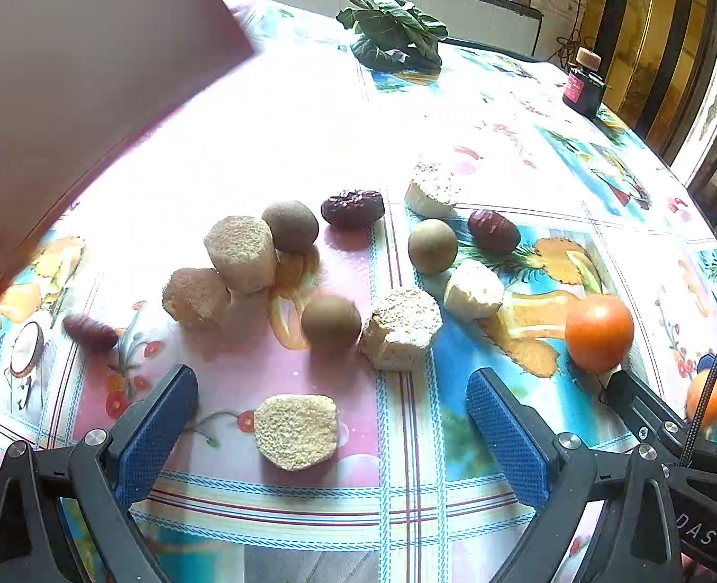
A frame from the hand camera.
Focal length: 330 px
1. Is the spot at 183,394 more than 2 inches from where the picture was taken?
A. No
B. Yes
B
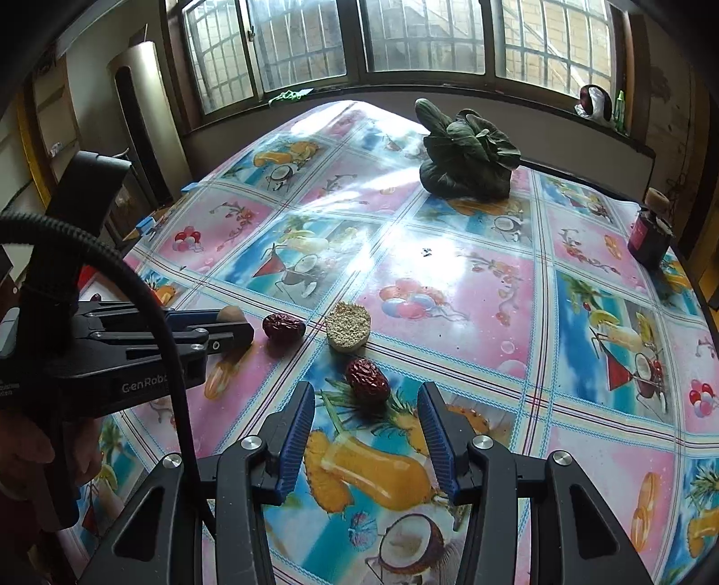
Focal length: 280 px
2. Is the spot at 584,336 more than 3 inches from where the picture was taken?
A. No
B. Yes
B
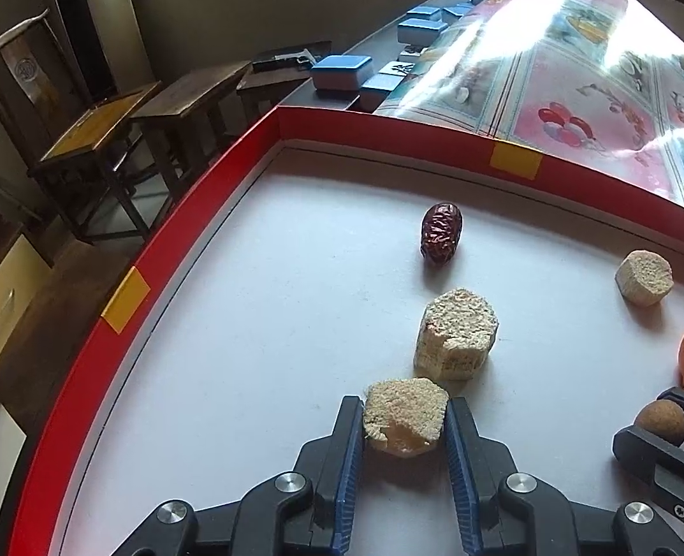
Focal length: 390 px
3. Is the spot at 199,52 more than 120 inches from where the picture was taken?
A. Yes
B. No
B
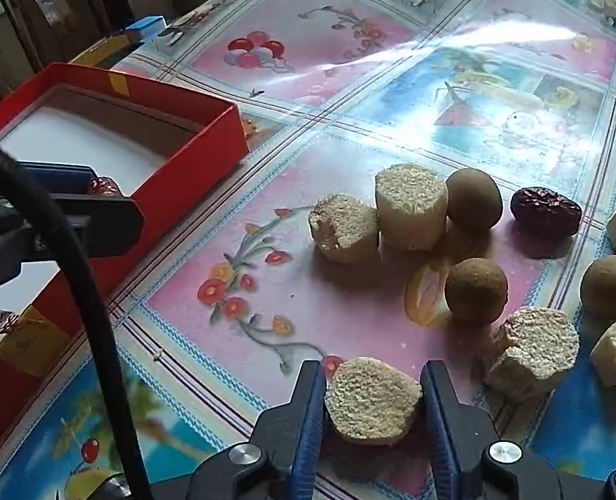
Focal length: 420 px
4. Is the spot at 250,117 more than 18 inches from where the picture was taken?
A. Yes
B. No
B
